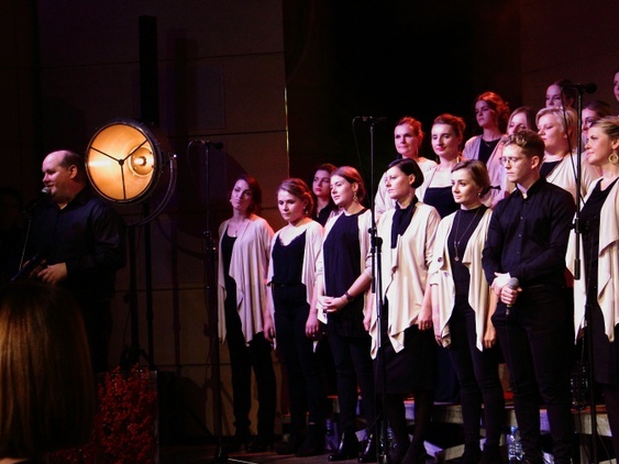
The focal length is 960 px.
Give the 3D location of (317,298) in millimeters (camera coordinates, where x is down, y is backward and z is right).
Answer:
(431, -6185, 50)

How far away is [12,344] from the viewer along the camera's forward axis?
142cm

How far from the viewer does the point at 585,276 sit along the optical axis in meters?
4.47

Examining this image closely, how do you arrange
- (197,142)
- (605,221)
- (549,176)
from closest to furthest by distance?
(605,221)
(549,176)
(197,142)

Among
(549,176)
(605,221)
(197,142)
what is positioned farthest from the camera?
(197,142)

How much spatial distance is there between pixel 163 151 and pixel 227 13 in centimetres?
155

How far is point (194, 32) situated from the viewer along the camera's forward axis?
7.29m

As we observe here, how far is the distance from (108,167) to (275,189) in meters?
1.43

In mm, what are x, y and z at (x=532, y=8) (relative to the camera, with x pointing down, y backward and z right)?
(-1875, -8029, 1871)

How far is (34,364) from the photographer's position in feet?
4.67

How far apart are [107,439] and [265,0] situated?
378 cm

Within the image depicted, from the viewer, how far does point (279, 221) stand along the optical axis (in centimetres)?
716

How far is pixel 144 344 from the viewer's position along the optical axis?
7.16 meters

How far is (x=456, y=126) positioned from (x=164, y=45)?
2.59 m

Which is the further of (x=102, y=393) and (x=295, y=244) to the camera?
(x=295, y=244)

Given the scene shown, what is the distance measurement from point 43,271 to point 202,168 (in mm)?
2355

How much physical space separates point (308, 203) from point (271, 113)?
1.06 metres

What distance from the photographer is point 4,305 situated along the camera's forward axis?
147 cm

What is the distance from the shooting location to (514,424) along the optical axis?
528 centimetres

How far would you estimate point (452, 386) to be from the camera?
5.71 metres

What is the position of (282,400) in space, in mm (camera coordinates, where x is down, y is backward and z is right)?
(1254, -7093, -204)

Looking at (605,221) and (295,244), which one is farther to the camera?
(295,244)

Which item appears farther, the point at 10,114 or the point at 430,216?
the point at 10,114
